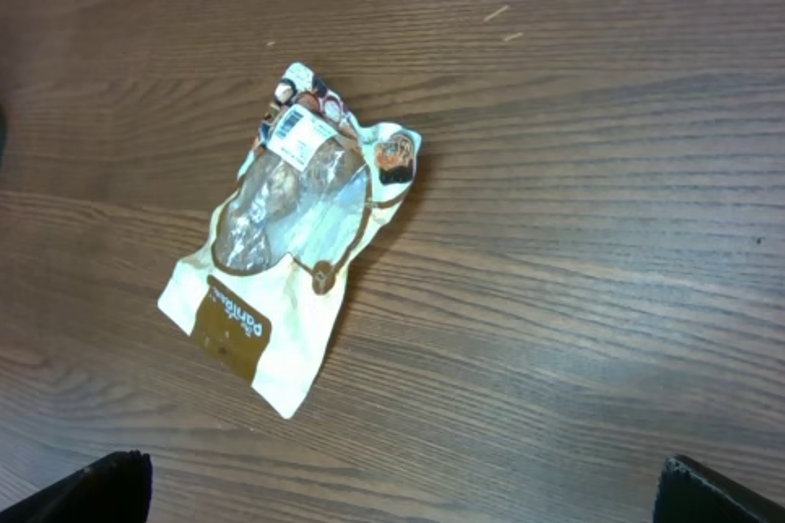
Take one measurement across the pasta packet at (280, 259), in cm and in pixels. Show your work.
Actual size ≈ 21.2 cm
Edges: (223, 361), (358, 122)
Size in the image = sqrt((358 - 223)^2 + (361 - 122)^2) = 274 px
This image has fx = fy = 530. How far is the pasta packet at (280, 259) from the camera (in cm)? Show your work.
Depth = focal length * actual size / size in the image = 530 * 21.2 / 274 = 41.0 cm
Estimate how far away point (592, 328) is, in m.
0.32
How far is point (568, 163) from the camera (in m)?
0.33
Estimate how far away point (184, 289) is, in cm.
43.9
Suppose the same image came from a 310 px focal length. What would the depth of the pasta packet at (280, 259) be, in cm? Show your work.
Depth = focal length * actual size / size in the image = 310 * 21.2 / 274 = 24.0 cm
